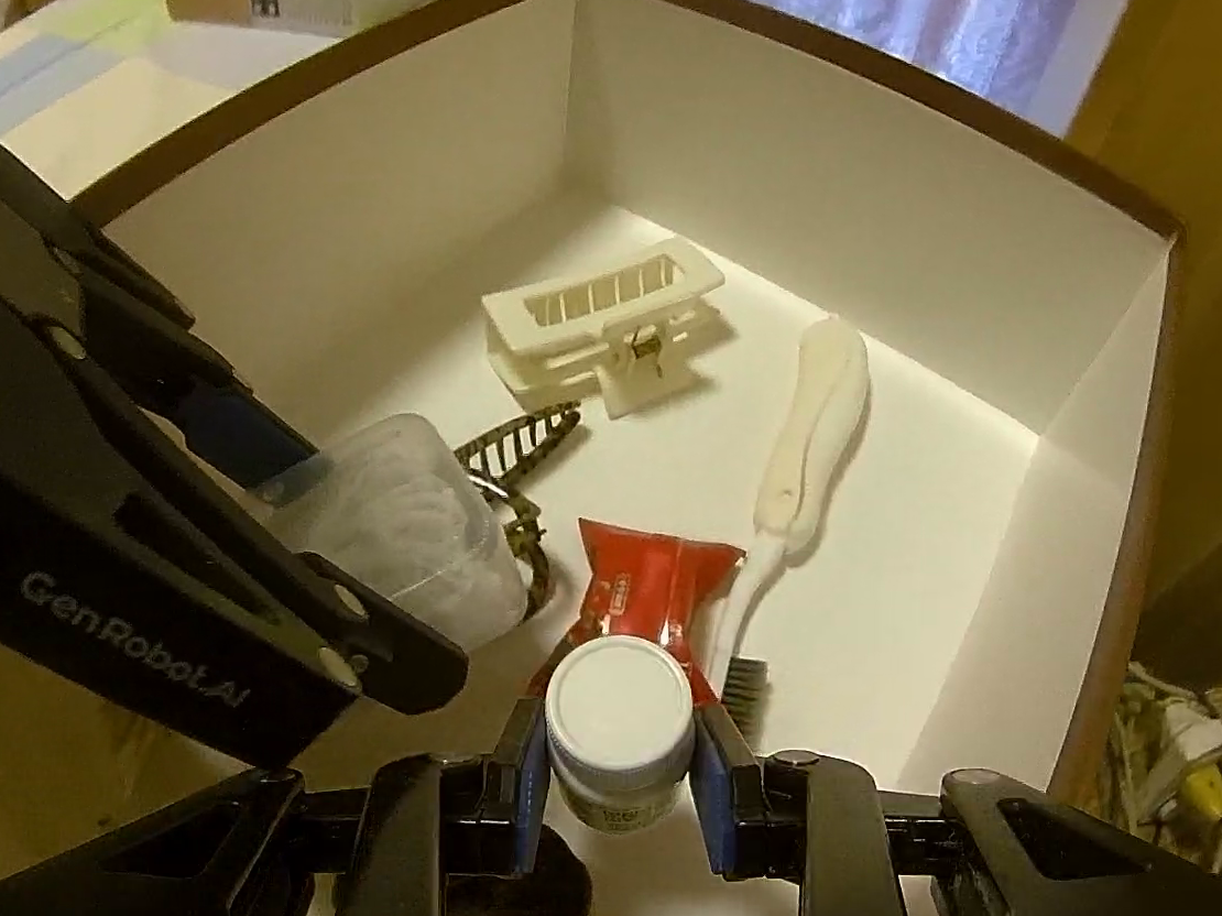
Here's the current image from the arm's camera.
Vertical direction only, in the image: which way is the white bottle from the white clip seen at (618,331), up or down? down
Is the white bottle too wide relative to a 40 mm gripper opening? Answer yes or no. no
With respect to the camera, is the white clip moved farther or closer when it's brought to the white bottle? closer
